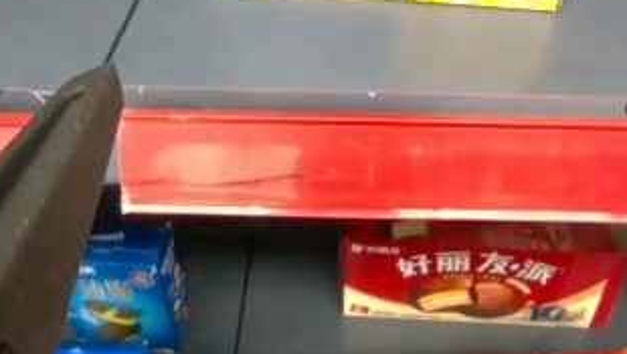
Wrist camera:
Given the spot at column 227, row 106 and the spot at column 348, row 249, return the one farther from the camera.
Answer: the spot at column 348, row 249
Tell me the distance from the viewpoint to the spot at column 452, row 7. Report lengths in millimeters.
Answer: 315 mm
Estimate the distance from the camera to the spot at column 492, row 142. Report lengths in millimeters.
Answer: 253 mm
Can you see whether the spot at column 373, row 71 or the spot at column 272, row 338 is farther from the camera?
Answer: the spot at column 272, row 338
How far away from the viewer does the spot at column 138, row 312 sit in millimeters?
Answer: 594 mm
Give me the direct distance from the spot at column 452, row 7 to the spot at column 138, row 312. Report lengths in millimeters.
Answer: 407 mm
